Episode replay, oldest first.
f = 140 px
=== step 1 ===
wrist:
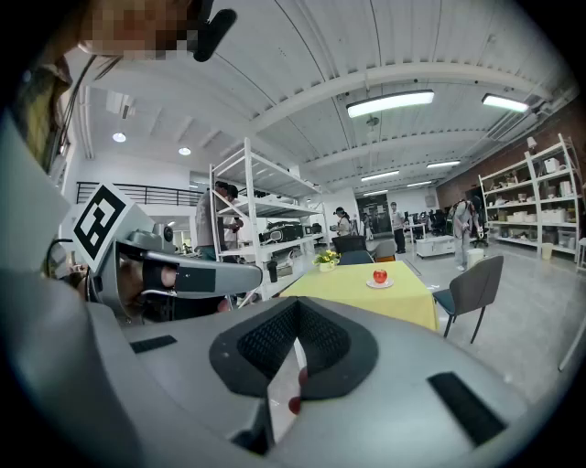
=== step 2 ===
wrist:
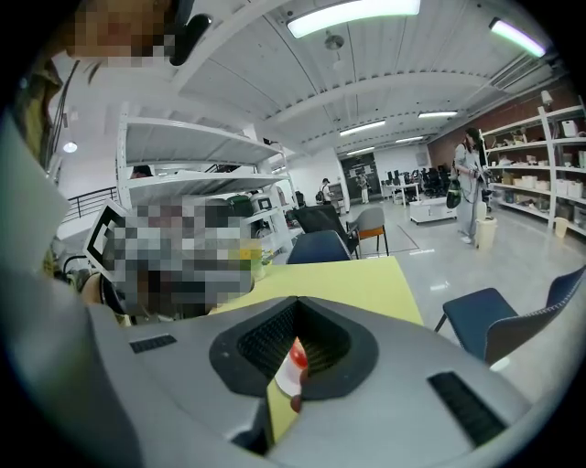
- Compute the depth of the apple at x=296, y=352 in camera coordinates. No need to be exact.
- approximately 0.2 meters
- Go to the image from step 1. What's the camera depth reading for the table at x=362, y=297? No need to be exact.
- approximately 0.6 meters
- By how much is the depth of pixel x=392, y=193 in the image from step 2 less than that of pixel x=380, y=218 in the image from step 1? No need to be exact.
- 1.0 meters
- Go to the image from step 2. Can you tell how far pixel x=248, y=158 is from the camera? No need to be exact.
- approximately 1.9 meters
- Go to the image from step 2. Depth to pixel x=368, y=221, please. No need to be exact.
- approximately 1.5 meters
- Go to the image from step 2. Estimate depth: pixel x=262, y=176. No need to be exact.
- approximately 1.5 meters
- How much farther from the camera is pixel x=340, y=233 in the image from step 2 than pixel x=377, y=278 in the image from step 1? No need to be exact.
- 0.5 meters
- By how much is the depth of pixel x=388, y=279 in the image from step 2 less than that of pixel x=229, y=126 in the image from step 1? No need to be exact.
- 1.2 meters
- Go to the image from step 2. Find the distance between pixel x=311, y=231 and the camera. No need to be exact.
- approximately 1.4 meters
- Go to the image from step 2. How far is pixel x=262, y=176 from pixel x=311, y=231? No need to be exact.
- approximately 0.8 meters
